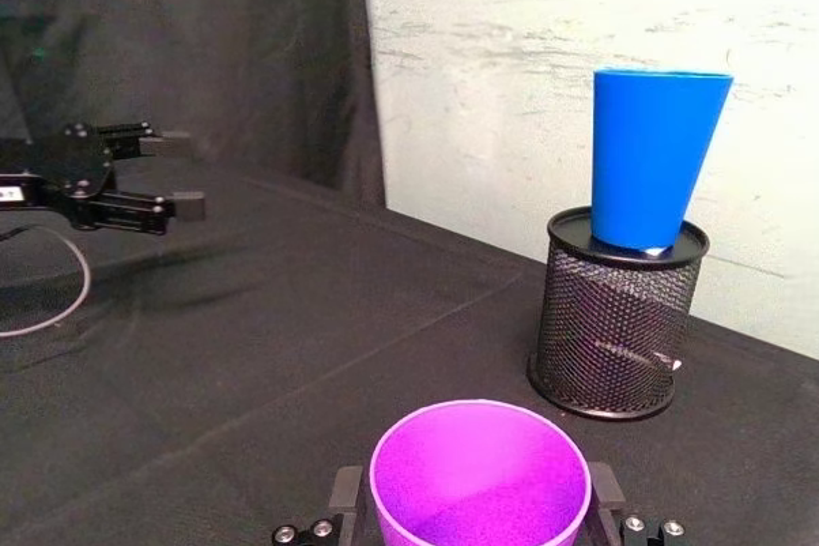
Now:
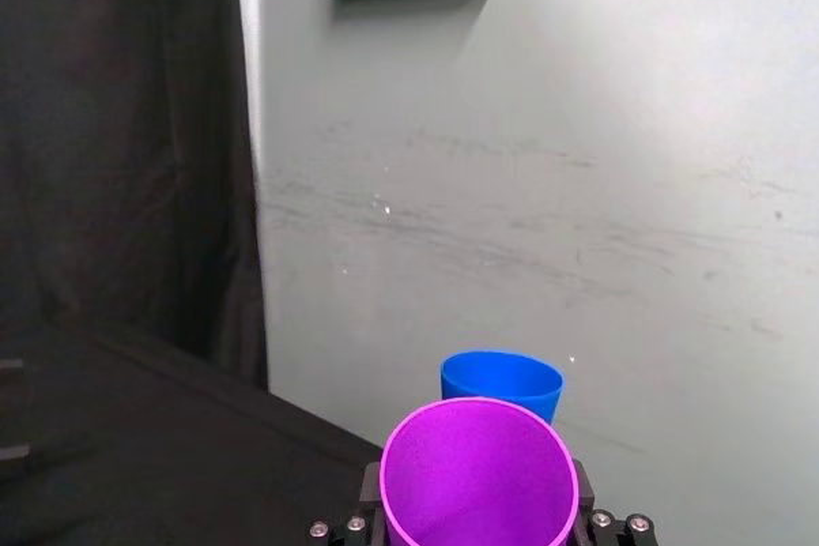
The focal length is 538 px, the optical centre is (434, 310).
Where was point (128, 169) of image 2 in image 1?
[251, 11]
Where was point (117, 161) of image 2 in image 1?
[241, 2]
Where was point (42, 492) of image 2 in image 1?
[212, 270]
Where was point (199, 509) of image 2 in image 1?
[343, 285]
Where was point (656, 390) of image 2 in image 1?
[812, 204]
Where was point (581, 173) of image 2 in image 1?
out of view
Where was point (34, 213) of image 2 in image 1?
[174, 57]
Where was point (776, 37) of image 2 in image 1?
out of view
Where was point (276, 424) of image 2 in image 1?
[406, 232]
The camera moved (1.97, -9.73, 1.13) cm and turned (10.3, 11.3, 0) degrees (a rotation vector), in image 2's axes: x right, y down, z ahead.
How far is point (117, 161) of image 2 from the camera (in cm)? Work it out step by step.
Match in image 1: (241, 2)
Lens distortion: small
Without the rotation = (241, 2) rotated by (-10.3, -11.3, 0) degrees = (133, 98)
Disparity in y = 98 - 161 = -63 px
Pixels from centre = 98 - 310 = -212 px
Depth = (focal length * move down - pixels from centre * move ahead) / disparity = (538 * (-9.73) - (-212) * 1.13) / (-63) = (-5234.74 - (-239.56)) / (-63) = -4995.18 / (-63) = 79.3 cm
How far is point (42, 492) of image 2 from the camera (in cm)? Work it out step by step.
Match in image 1: (212, 270)
Lens distortion: small
Without the rotation = (212, 270) rotated by (-10.3, -11.3, 0) degrees = (74, 368)
Disparity in y = 368 - 492 = -124 px
Pixels from centre = 368 - 310 = 58 px
Depth = (focal length * move down - pixels from centre * move ahead) / disparity = (538 * (-9.73) - 58 * 1.13) / (-124) = (-5234.74 - 65.54) / (-124) = -5300.28 / (-124) = 42.7 cm
